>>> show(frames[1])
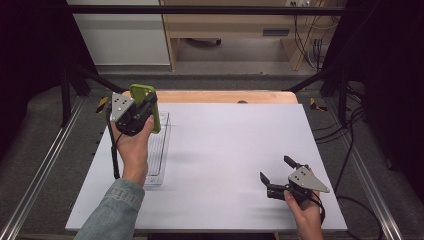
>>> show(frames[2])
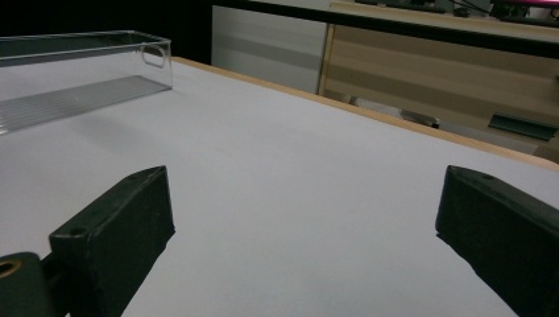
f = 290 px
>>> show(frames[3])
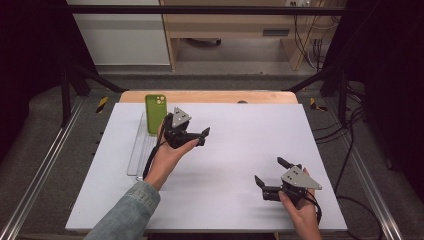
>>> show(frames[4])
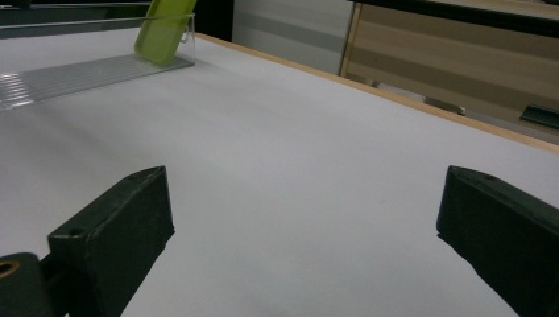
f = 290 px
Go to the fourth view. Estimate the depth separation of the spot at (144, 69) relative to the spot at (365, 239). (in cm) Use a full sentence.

The spot at (144, 69) is farther from the camera than the spot at (365, 239) by 19.5 centimeters.

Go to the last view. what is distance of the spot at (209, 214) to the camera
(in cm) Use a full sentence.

From the lens, the spot at (209, 214) is about 19.9 centimeters away.

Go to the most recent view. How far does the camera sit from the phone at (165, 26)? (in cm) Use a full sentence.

The distance between the lens and the phone at (165, 26) is 38.5 centimeters.

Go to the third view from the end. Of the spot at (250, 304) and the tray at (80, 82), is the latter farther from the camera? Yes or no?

yes

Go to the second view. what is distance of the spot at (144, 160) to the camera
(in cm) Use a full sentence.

Measured from the camera, the spot at (144, 160) is 28.1 centimeters away.

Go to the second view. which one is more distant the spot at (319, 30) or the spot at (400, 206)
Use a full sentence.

Of the spot at (319, 30) and the spot at (400, 206), the one sitting further away is the spot at (319, 30).

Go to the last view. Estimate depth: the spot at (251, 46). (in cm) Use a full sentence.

The distance from the camera to the spot at (251, 46) comes out to 180.0 centimeters.

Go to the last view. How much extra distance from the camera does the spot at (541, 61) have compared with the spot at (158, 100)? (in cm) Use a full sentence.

From the camera, the spot at (541, 61) is more distant than the spot at (158, 100) by 72.8 centimeters.

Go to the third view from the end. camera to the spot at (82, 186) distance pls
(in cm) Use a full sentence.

The spot at (82, 186) has a depth from the camera of 24.0 centimeters.

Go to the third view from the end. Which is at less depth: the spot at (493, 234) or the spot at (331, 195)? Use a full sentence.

Looking at the spot at (493, 234) and the spot at (331, 195), the camera sits closer to the spot at (493, 234).

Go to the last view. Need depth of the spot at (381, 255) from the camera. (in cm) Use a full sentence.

The image puts the spot at (381, 255) at a depth of 18.5 centimeters.

